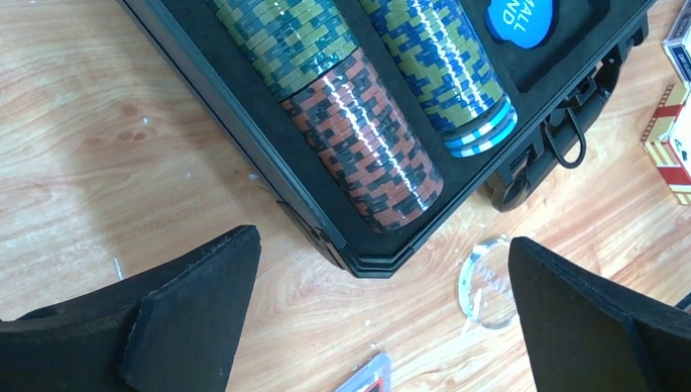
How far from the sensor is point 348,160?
0.548 ft

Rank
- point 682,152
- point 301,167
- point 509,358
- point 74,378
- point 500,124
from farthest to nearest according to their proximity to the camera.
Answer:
point 682,152 > point 509,358 > point 500,124 > point 301,167 > point 74,378

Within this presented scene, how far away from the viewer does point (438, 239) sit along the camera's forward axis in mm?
260

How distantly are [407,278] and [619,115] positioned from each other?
0.225 metres

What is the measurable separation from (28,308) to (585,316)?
0.199 meters

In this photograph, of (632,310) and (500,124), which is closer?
(632,310)

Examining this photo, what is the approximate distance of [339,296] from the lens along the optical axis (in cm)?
23.6

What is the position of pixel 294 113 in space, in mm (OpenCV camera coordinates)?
(-19, -30, 162)

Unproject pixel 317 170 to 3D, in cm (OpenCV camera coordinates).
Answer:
(-1.1, -1.0, 17.2)

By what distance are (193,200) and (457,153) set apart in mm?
122

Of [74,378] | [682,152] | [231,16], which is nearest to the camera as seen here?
[74,378]

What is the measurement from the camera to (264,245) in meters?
0.218

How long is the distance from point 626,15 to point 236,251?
0.258m

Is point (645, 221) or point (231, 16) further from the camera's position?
point (645, 221)

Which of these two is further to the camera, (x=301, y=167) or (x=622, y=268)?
(x=622, y=268)

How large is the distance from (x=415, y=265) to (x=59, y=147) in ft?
0.594

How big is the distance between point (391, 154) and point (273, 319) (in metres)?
0.110

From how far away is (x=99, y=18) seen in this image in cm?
18.3

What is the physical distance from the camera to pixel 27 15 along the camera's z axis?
0.571 ft

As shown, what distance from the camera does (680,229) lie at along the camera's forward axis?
1.219 ft

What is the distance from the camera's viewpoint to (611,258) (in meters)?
0.332

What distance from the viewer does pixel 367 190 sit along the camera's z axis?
6.75 inches

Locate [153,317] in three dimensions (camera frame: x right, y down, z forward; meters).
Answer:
(-0.036, 0.023, 0.087)
